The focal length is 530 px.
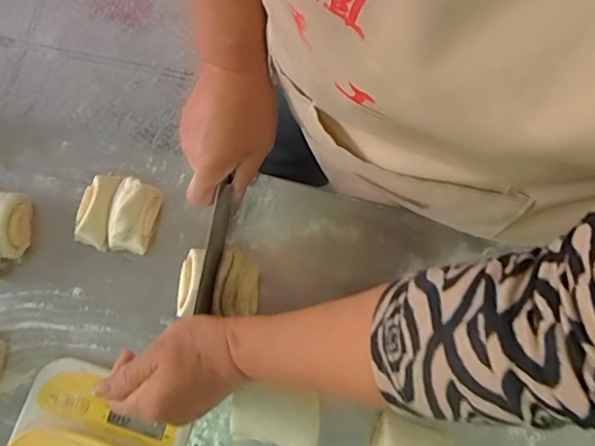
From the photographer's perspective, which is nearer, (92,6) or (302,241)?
(302,241)

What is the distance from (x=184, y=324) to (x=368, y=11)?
0.935 ft

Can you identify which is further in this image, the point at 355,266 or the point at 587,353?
the point at 355,266

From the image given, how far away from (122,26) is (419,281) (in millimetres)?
1390

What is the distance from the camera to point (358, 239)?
0.528 meters

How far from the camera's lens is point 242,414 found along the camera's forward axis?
45.2cm

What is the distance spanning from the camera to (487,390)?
0.256m

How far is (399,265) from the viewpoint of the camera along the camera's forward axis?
0.528m

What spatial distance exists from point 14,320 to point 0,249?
2.77 inches

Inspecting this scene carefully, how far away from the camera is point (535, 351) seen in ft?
0.786

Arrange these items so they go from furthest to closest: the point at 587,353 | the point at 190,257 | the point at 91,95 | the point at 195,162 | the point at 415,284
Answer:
the point at 91,95 > the point at 190,257 > the point at 195,162 > the point at 415,284 > the point at 587,353

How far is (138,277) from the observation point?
0.509 metres

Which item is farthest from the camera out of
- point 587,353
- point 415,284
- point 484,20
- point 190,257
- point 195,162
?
point 190,257

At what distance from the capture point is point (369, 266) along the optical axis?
0.524m

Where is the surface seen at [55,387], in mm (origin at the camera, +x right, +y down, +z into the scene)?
(-220, 150, 464)

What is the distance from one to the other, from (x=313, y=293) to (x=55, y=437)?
26.5cm

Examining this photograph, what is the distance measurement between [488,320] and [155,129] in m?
1.242

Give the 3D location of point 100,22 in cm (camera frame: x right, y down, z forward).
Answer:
(-55.3, -56.4, 144.2)

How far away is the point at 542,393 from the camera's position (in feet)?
0.787

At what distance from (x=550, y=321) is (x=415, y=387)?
83 mm

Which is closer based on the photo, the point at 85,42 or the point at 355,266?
the point at 355,266

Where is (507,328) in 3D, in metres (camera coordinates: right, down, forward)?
(0.096, 0.049, 0.251)

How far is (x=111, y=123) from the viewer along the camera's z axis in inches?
53.90
